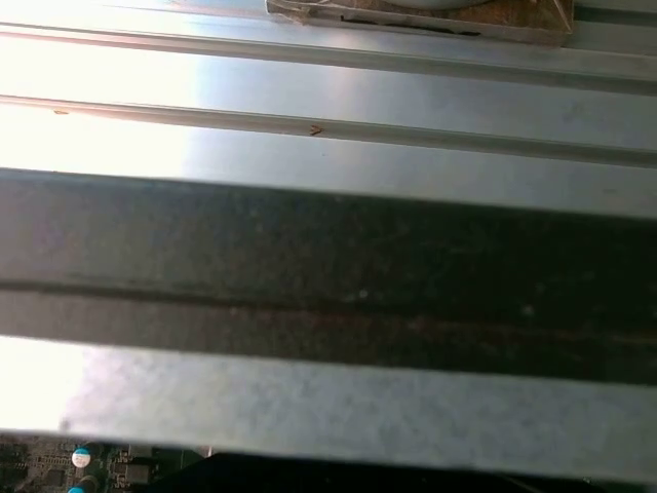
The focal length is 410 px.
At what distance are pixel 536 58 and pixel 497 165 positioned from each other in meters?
0.06

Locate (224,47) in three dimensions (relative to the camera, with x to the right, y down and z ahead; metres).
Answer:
(-0.054, -0.107, 0.214)

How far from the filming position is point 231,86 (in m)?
0.21

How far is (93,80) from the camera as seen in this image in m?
0.21

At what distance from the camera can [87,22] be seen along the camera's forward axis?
0.21 meters

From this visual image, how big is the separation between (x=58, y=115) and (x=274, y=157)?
0.380ft

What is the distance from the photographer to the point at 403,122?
21.0 centimetres

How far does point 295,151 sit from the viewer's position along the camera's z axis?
21.1cm

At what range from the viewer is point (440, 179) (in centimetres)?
20.9

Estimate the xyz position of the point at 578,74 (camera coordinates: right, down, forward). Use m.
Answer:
(0.133, -0.093, 0.213)

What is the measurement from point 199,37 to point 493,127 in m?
0.16

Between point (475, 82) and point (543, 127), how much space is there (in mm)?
42

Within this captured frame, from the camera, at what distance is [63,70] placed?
211mm

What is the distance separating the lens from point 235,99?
0.692 ft

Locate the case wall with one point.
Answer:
[330, 266]
